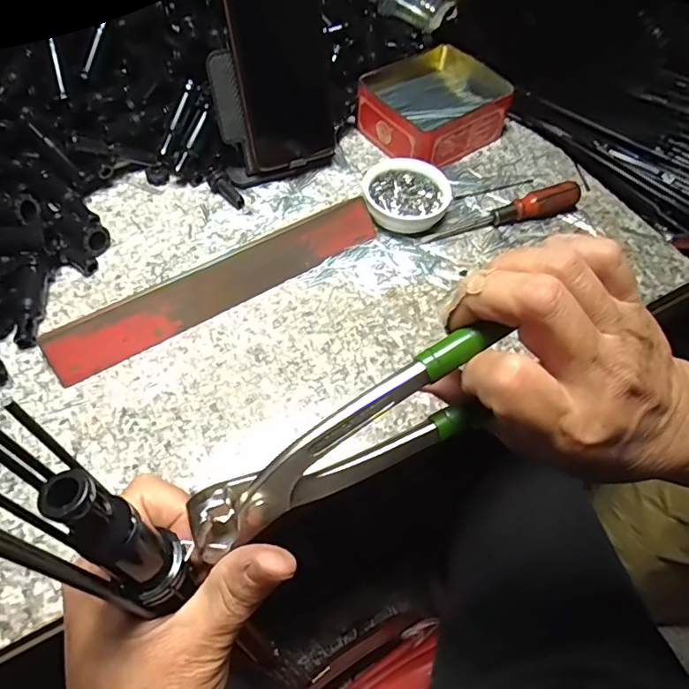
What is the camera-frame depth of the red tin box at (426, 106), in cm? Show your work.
Opposite edges: (357, 103), (511, 103)
Actual span parallel to the image plane ≈ 14.7 cm
Span in pixels = 511 - 357 = 154 px
Focal length ≈ 530 px
Distance = focal length × actual span / span in pixels = 530 × 14.7 / 154 = 50.6 cm
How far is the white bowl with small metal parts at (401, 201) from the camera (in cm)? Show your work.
Opposite edges: (362, 196), (452, 196)
Actual span parallel to the image plane ≈ 7.6 cm
Span in pixels = 452 - 362 = 90 px
Distance = focal length × actual span / span in pixels = 530 × 7.6 / 90 = 44.8 cm
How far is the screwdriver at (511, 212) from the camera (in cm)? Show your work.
Opposite edges: (420, 240), (581, 192)
Actual span parallel to the image plane ≈ 14.1 cm
Span in pixels = √((581 - 420)² + (240 - 192)²) = 168 px
Distance = focal length × actual span / span in pixels = 530 × 14.1 / 168 = 44.5 cm
